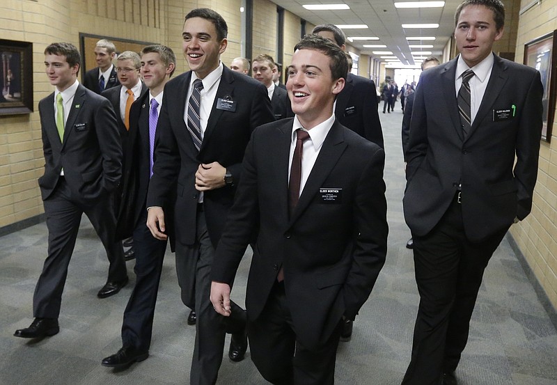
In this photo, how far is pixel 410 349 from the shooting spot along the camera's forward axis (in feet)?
9.58

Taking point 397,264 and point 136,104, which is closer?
point 136,104

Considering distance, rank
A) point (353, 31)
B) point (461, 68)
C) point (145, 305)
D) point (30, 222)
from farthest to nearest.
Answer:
point (353, 31) > point (30, 222) > point (145, 305) > point (461, 68)

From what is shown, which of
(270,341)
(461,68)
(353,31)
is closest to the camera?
(270,341)

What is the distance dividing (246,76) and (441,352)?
1.64 meters

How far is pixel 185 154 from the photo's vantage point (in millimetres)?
2334

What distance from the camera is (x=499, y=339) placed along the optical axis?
10.1 feet

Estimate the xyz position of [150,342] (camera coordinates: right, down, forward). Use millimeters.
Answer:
(-741, 863, 2783)

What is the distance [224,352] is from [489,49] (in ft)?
7.02

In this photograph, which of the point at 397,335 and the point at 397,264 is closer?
the point at 397,335

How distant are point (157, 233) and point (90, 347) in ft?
3.46

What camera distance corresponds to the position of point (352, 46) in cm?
2634

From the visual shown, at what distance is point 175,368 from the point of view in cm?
267

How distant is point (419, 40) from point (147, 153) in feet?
71.8

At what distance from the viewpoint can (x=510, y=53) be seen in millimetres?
7547

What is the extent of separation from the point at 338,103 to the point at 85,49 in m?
4.71

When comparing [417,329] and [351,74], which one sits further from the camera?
[351,74]

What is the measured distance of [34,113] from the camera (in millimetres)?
5434

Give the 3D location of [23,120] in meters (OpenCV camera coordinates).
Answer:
(-2.79, -0.78, 5.28)

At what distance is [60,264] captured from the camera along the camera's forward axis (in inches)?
118

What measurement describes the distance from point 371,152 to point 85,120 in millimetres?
2147

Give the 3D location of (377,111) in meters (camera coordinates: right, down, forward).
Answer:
(0.64, -0.53, 3.15)

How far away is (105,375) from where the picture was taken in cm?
258
